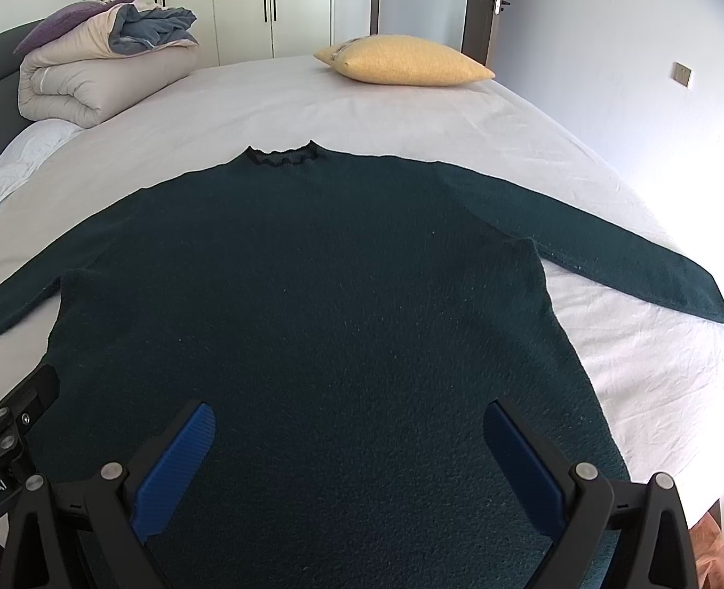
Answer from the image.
Question: Say the depth of the dark green sweater seen at <304, 320>. Report lengths in mm. Return JSON.
Answer: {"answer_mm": 244}

Question: Say the depth of the bed seen at <400, 117>. Report lengths in mm. Return JSON.
Answer: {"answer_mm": 588}

Question: Say the depth of the yellow pillow seen at <406, 61>. Report lengths in mm. Return JSON.
Answer: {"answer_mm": 678}

Question: Say the depth of point <177, 189>. Report lengths in mm. Return JSON.
Answer: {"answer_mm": 384}

Question: Say the depth of point <173, 203>. Report lengths in mm. Return JSON.
Answer: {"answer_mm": 359}

Question: Say the depth of point <452, 177>. Report lengths in mm. Return JSON.
Answer: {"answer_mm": 401}

Question: does point <278, 44> sit closer to the lens than point <356, 272> does
Return JSON.
Answer: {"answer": false}

